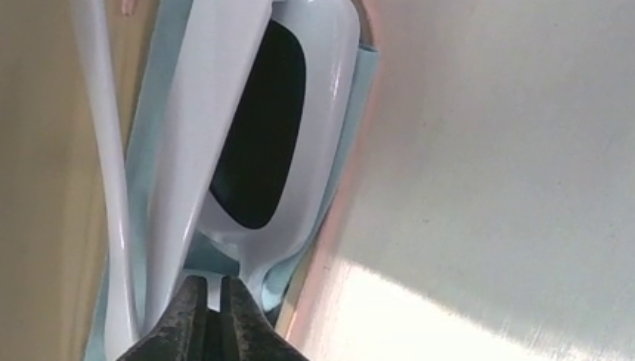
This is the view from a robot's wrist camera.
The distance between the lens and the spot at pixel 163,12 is 13.2 cm.
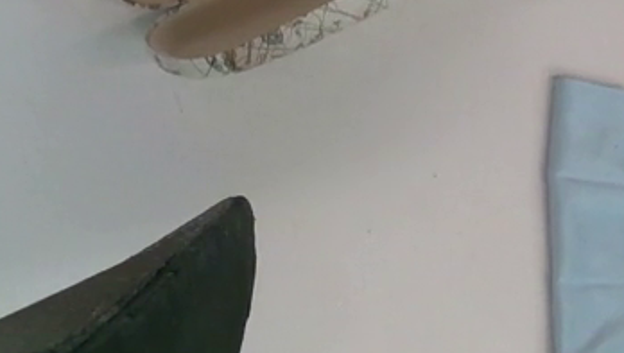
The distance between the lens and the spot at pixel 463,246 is 32.3 cm.
